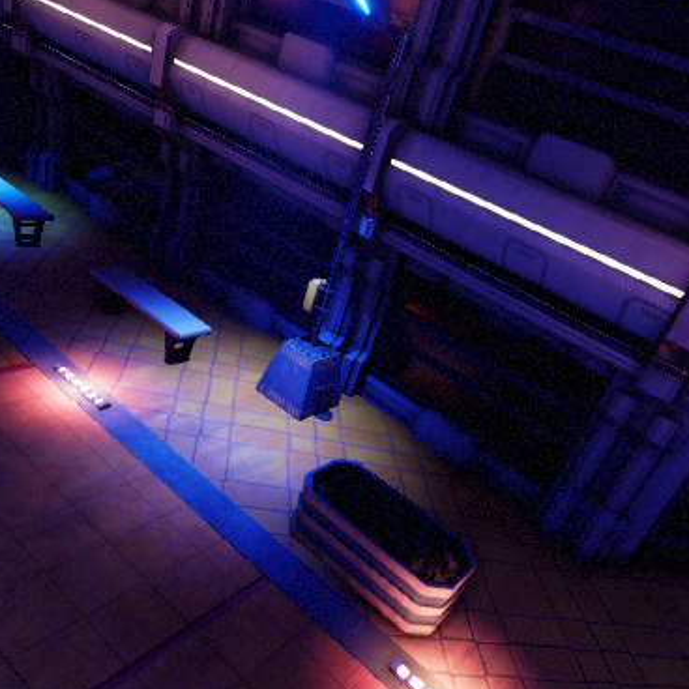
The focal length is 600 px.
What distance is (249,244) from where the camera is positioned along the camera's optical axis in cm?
1256

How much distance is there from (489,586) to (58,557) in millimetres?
5150

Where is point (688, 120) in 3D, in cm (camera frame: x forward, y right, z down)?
(733, 429, -276)

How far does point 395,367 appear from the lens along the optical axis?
10.8 m

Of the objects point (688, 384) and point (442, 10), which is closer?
point (688, 384)

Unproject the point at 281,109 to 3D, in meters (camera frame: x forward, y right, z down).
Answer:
(9.81, -0.94, -3.66)

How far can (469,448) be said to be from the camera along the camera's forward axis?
9726mm

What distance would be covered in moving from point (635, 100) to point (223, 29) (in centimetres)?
741

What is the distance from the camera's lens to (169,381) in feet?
32.3

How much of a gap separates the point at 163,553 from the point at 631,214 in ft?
23.5

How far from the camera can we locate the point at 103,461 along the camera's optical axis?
784cm

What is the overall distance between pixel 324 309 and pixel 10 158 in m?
12.2

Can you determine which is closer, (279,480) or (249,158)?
(279,480)

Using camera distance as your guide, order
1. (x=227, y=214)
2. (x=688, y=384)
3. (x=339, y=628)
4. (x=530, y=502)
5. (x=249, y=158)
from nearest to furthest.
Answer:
(x=339, y=628) → (x=688, y=384) → (x=530, y=502) → (x=249, y=158) → (x=227, y=214)

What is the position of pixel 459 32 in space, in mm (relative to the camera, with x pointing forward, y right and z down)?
(8598, 1649, -4337)

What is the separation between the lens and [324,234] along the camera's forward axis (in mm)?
11307

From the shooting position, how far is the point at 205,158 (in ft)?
40.7

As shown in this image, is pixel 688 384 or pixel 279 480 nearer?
pixel 688 384

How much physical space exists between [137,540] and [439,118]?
700cm

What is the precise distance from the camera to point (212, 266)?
1321 centimetres

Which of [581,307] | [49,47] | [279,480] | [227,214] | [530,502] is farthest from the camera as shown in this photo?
[49,47]

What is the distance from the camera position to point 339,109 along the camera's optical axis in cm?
923

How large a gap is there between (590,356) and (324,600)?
16.0ft
